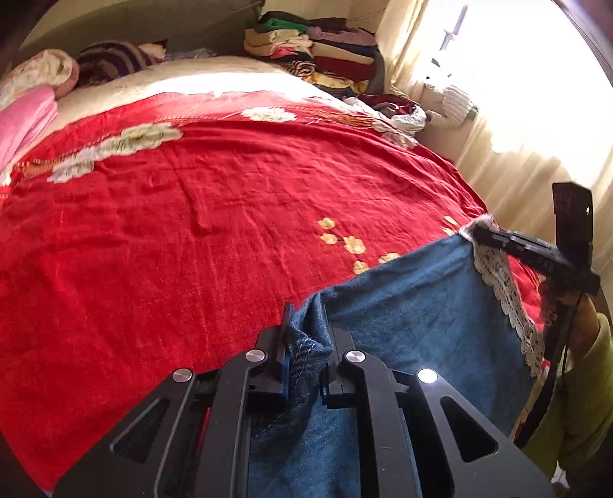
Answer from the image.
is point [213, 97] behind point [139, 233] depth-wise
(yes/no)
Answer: Yes
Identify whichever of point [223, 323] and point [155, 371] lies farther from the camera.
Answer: Point [223, 323] is farther.
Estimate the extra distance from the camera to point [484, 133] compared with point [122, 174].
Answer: That's about 31 inches.
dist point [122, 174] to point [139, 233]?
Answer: Approximately 4 inches.
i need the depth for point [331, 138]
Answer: I'd estimate 13 inches.
